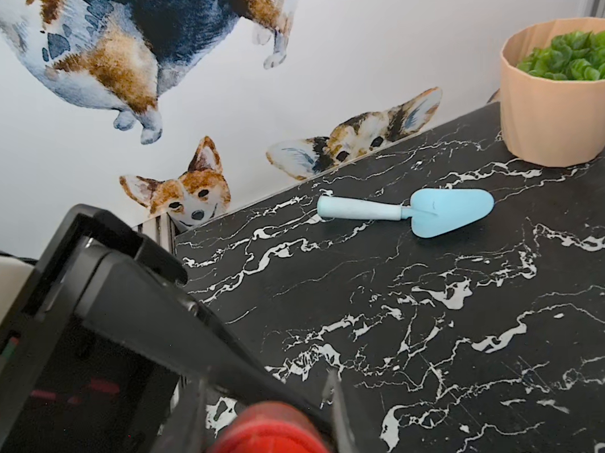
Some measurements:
Suppose someone nudged the blue trowel closer to the gripper. In the camera's view, would it shift right or left?
Left
Which side edge, left or right, would the blue trowel leave the frame through if it took the longest horizontal path out?
Left
